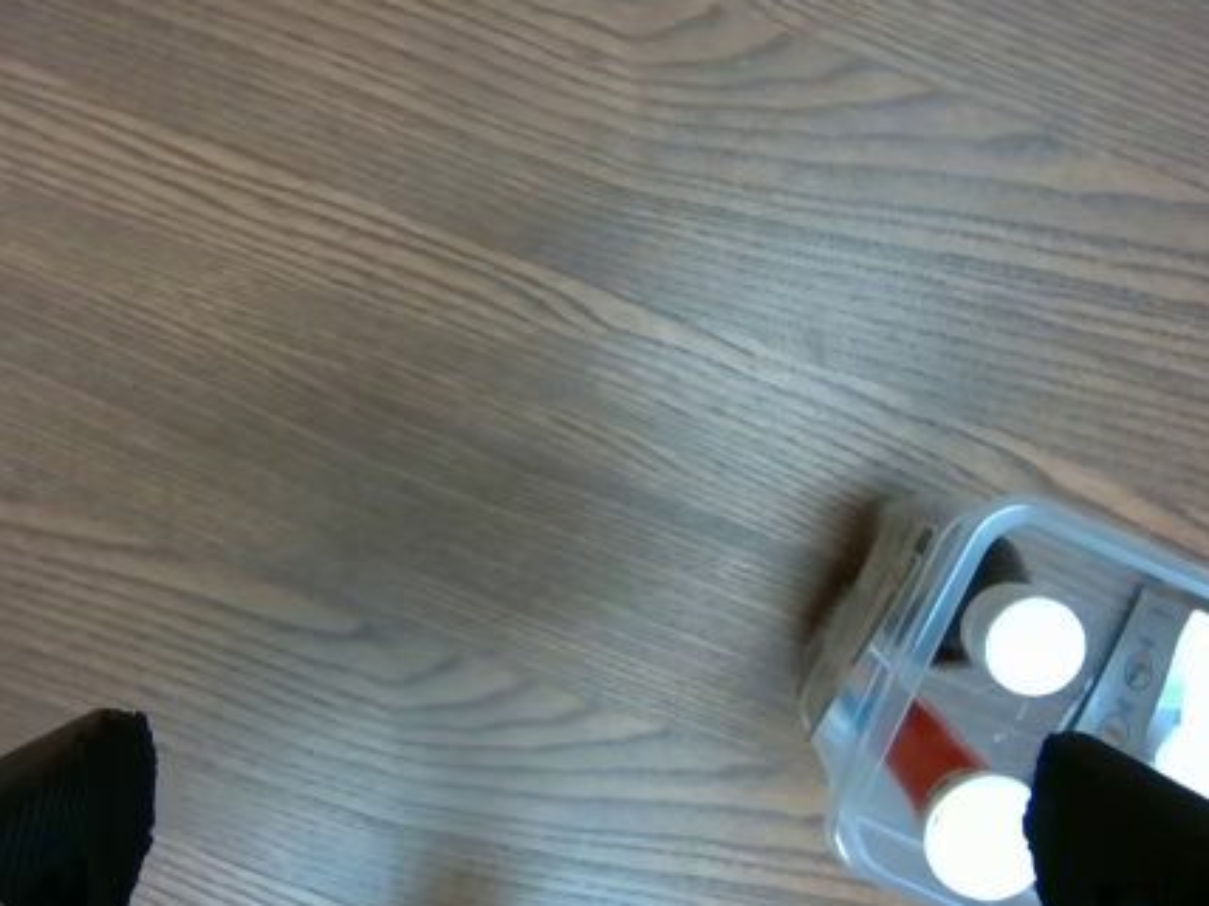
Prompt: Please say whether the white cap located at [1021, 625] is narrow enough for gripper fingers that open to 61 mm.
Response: yes

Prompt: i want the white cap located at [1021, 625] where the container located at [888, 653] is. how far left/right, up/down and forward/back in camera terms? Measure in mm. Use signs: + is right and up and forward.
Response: -28, -16, +34

